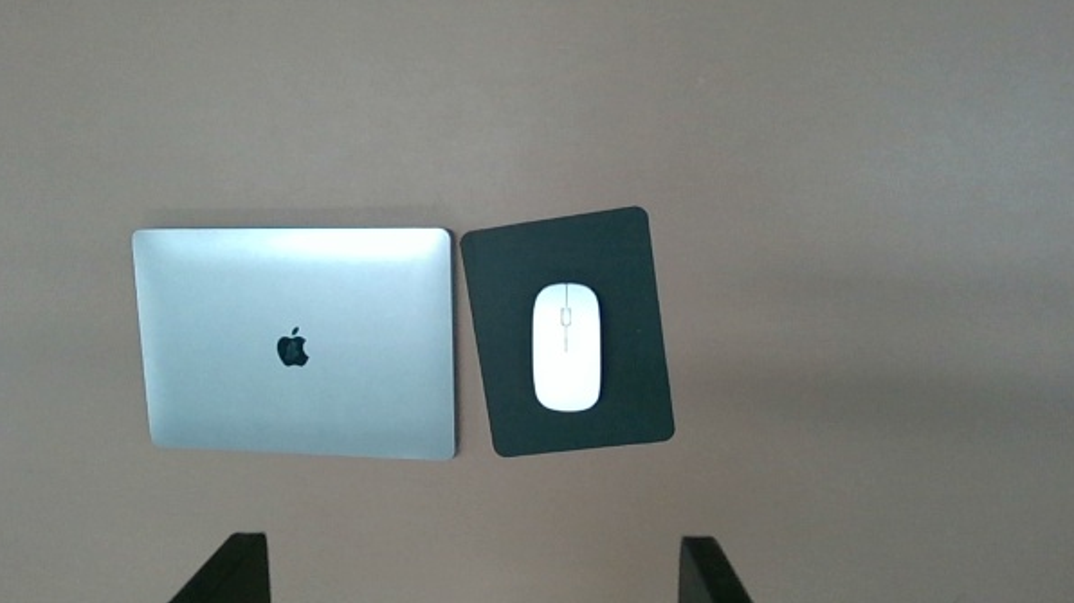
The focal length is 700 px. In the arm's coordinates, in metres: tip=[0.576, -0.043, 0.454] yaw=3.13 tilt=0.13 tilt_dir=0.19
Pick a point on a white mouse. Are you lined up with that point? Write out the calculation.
White mouse: at (566, 314)
Spot straight below the gripper: (570, 322)
Gap right in the image ≈ -0.003 m
Gap up in the image ≈ 0.008 m
Image right, in the arm's axes = (cos(yaw), sin(yaw)) = (cos(3.13), sin(3.13)) = (-1.000, 0.012)
Image up, in the arm's axes = (-sin(yaw), cos(yaw)) = (-0.012, -1.000)
Move = gap right × image right + gap up × image up = -0.003 × (-1.000, 0.012) + 0.008 × (-0.012, -1.000) = (0.003, -0.008) m
New position = tip + move = (0.576, -0.043) + (0.003, -0.008) = (0.579, -0.051) m
Distance to move = √(0.003² + (-0.008)²) = 0.009 m
Lined up (within 0.02 m)? 0.009 < 0.02, so yes
